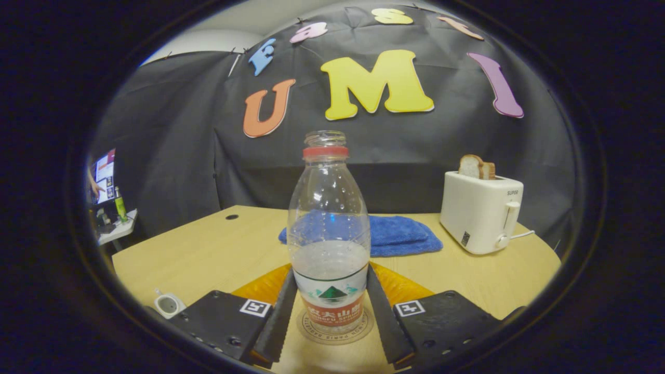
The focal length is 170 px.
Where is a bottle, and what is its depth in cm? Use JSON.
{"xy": [329, 218], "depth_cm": 9.6}
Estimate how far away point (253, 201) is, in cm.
78.8
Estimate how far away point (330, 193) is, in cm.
9.9
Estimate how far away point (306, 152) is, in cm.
10.5
